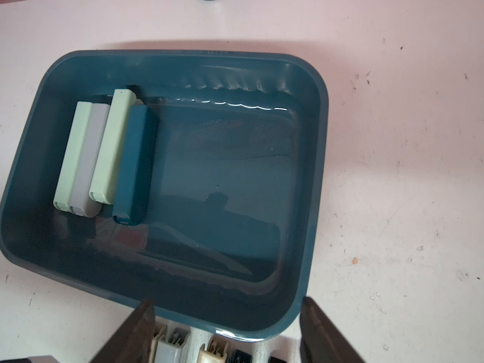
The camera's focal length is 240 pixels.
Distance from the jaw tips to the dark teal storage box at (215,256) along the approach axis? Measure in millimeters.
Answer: About 149 mm along the axis.
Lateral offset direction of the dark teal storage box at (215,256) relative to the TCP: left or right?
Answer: The dark teal storage box at (215,256)? left.
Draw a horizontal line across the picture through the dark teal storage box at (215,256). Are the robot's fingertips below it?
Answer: Yes.
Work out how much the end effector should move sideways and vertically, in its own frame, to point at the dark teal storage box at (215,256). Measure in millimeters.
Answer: Move 19 mm left and 117 mm down.
